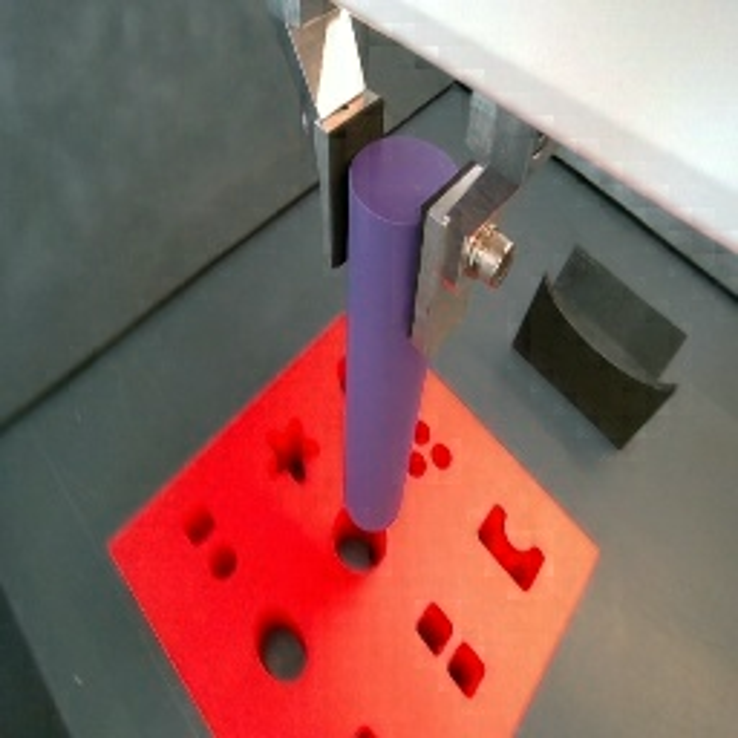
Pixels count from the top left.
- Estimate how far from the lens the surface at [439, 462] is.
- The surface at [439, 462] sits about 334 mm away.
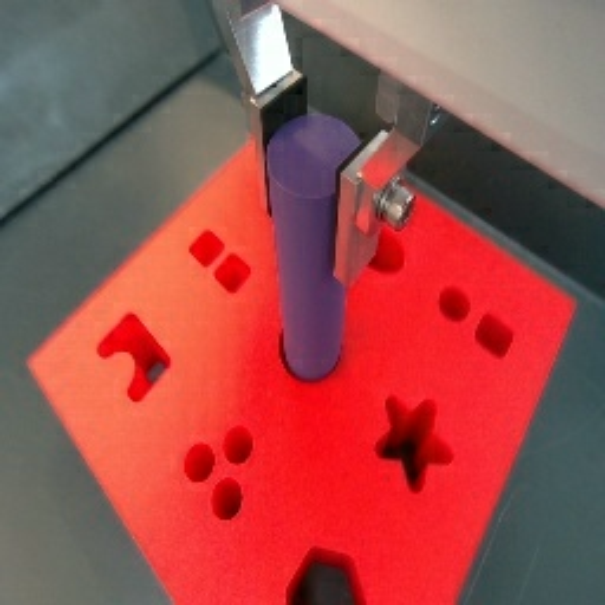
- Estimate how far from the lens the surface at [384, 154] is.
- The surface at [384, 154] sits about 112 mm away.
